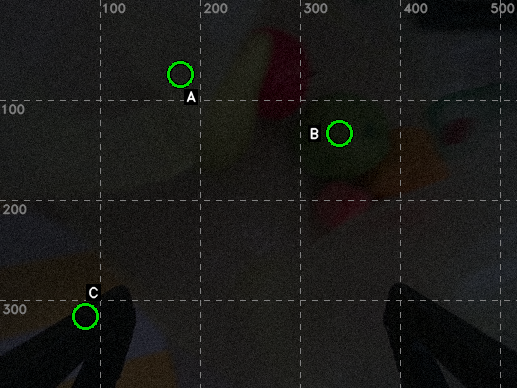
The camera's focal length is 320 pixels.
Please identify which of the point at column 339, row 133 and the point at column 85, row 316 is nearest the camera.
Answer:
point at column 85, row 316
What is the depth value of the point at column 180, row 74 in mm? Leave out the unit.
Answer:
246
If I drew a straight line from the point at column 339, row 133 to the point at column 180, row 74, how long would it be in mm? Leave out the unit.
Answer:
131
